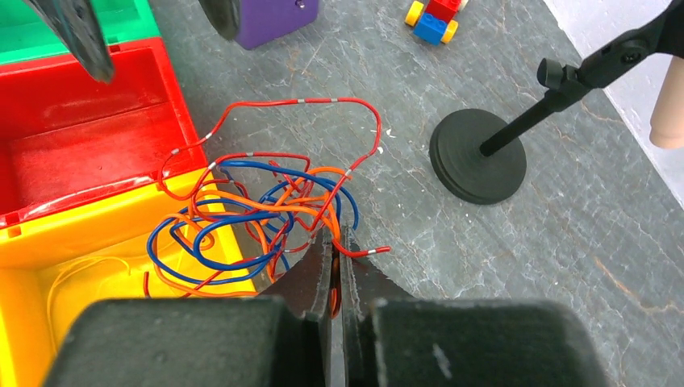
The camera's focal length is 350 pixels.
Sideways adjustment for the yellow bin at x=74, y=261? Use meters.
Left by 0.217 m
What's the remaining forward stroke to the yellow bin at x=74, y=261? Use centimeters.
About 5.6 cm
